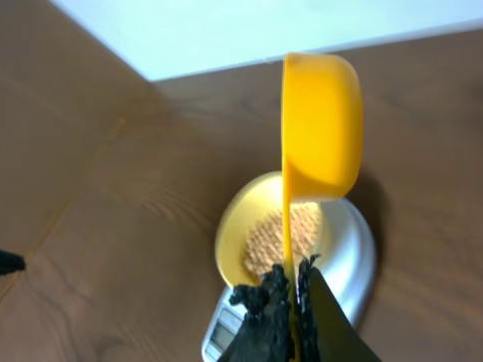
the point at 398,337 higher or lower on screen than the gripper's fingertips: lower
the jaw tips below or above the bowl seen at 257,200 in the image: below
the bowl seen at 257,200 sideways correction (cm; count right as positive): -3.0
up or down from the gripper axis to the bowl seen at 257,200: down
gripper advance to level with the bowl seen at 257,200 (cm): 23.7
